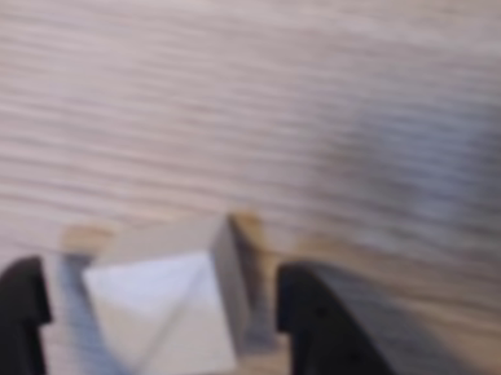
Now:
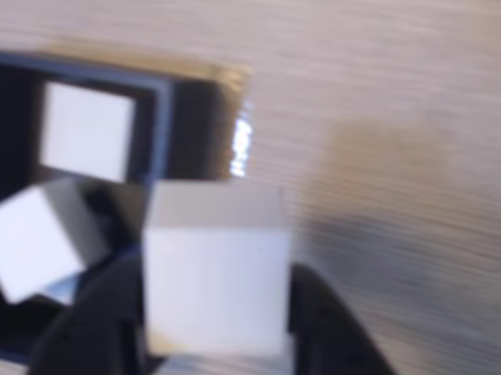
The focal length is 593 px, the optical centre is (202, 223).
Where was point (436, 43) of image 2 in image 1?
out of view
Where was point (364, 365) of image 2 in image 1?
on the gripper
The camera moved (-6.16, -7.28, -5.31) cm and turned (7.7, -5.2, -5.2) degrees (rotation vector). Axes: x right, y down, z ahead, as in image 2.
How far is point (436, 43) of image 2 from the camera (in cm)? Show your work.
In image 1: out of view, so can't triangulate
Depth by eye ≈ 16.8 cm
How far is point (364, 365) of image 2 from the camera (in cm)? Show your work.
In image 1: it moves with the camera, so can't triangulate
Depth by eye ≈ 9.5 cm
